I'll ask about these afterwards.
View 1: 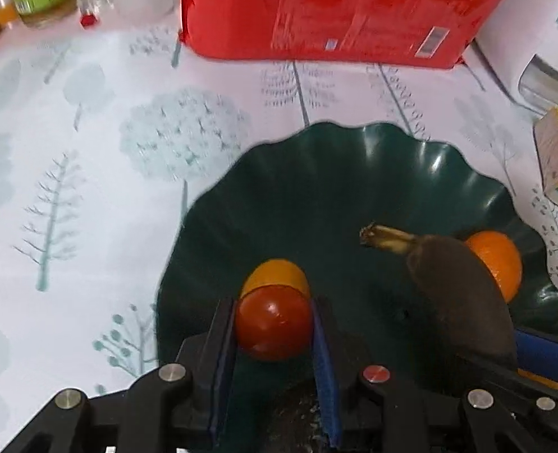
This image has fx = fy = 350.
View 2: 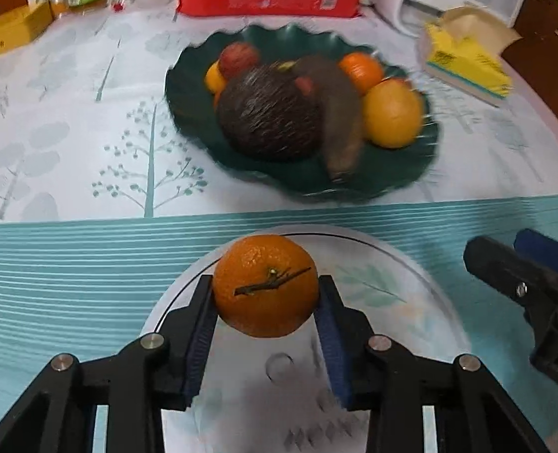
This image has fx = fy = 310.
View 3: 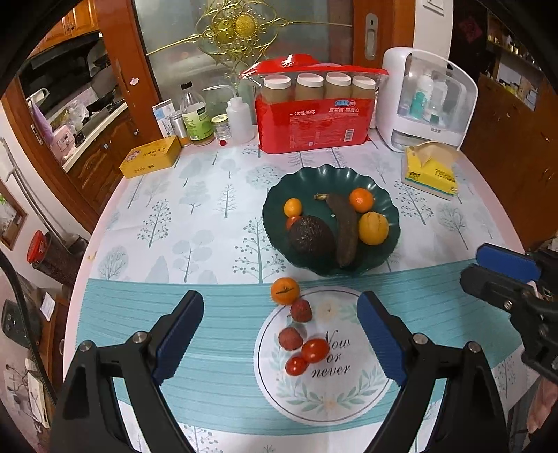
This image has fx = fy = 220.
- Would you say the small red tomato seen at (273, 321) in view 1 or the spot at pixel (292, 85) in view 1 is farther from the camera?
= spot at pixel (292, 85) in view 1
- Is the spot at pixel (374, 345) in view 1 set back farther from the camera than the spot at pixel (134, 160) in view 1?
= No
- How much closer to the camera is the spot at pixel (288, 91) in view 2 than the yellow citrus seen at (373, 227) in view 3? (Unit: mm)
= 120
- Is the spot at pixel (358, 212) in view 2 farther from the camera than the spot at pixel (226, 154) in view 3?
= No
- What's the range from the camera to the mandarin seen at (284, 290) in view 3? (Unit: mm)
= 274
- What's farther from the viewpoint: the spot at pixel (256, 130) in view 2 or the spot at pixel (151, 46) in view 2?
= spot at pixel (151, 46) in view 2
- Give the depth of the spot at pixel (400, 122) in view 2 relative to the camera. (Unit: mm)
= 205
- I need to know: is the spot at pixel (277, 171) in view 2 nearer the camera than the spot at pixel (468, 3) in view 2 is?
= Yes
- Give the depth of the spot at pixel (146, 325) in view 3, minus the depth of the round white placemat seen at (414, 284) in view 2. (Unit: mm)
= 100
